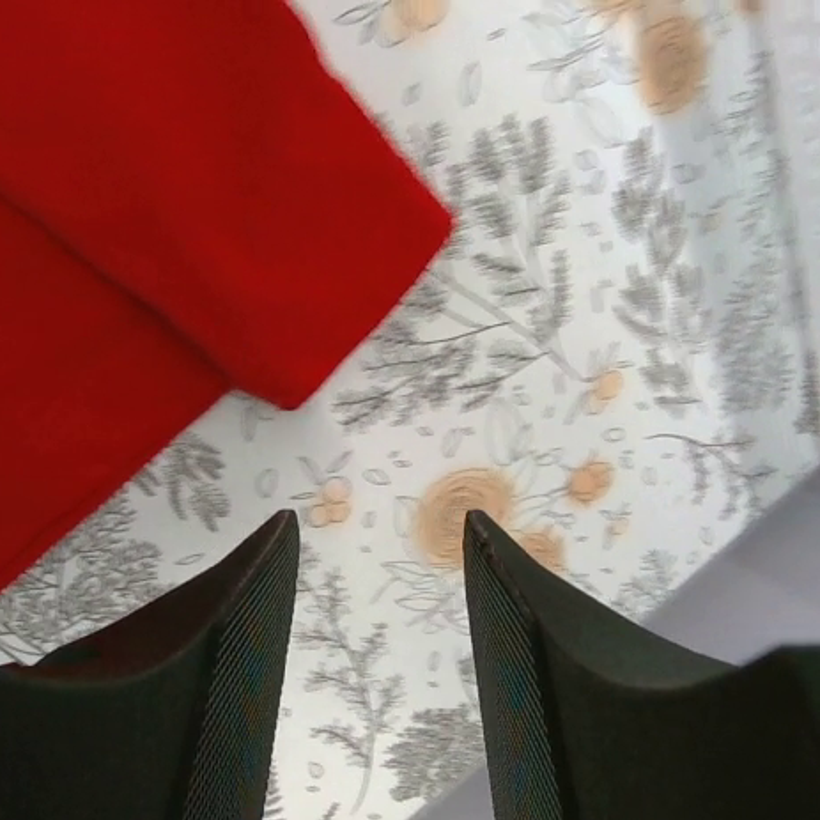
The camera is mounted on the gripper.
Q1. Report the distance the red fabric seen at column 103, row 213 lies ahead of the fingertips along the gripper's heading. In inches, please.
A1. 2.3

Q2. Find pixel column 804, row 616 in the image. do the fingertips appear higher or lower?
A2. higher

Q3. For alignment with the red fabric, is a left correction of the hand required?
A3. yes

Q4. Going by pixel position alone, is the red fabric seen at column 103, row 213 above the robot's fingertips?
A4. yes

